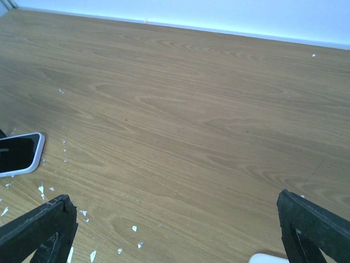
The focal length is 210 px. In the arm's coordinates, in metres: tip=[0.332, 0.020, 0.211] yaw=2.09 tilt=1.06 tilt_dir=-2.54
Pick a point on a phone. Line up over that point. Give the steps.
Phone: at (19, 153)
Going straight down, the gripper lands at: (199, 249)
Gap right in the image: about -0.302 m
Gap up in the image: about 0.148 m
Image right, in the arm's axes = (cos(yaw), sin(yaw)) = (cos(2.09), sin(2.09)) = (-0.496, 0.868)
Image up, in the arm's axes = (-sin(yaw), cos(yaw)) = (-0.868, -0.496)
Move = gap right * image right + gap up * image up = -0.302 * (-0.496, 0.868) + 0.148 * (-0.868, -0.496) = (0.021, -0.336) m
Goal = tip + move = (0.332, 0.020) + (0.021, -0.336) = (0.353, -0.316) m
Length of the move = sqrt(0.021^2 + (-0.336)^2) = 0.337 m
Already lined up (within 0.02 m)? 0.337 >= 0.02, so no
